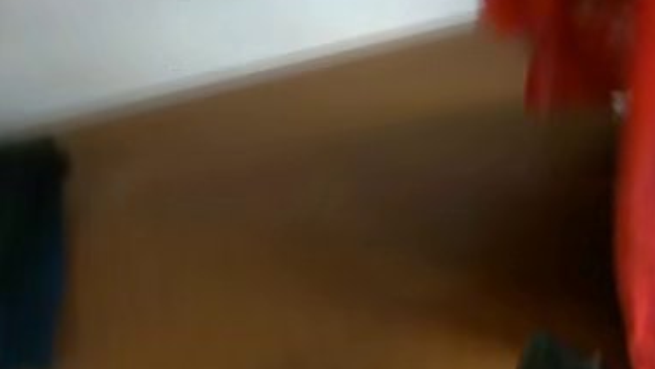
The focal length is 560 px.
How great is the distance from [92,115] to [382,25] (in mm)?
383

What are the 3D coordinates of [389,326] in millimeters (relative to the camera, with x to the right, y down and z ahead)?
(48, 115, 471)

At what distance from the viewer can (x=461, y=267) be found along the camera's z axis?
51.8cm

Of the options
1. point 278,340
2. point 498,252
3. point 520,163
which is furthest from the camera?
point 520,163

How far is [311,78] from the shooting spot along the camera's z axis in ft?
2.309

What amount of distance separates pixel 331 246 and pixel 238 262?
3.41 inches

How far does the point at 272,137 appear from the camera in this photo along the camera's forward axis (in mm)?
625

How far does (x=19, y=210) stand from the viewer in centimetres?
43.6

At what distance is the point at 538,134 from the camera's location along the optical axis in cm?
64.8

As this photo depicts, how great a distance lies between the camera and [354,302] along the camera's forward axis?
0.486 meters

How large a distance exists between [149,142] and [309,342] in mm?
293

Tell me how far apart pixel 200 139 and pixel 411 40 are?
12.99 inches

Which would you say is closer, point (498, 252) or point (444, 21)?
point (498, 252)

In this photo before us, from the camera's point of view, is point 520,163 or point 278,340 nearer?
point 278,340

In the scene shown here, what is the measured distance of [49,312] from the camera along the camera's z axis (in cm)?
42.4

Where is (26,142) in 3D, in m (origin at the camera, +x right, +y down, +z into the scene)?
(-0.277, -0.038, 0.485)

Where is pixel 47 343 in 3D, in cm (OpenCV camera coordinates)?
(-21.4, 12.3, 40.9)

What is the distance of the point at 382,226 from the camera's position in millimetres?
546

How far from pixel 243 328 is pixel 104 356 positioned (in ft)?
0.370

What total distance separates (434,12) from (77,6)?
454mm

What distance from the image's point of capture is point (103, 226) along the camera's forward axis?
0.524 m

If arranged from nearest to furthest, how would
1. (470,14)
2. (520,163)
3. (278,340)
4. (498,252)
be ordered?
(278,340) → (498,252) → (520,163) → (470,14)
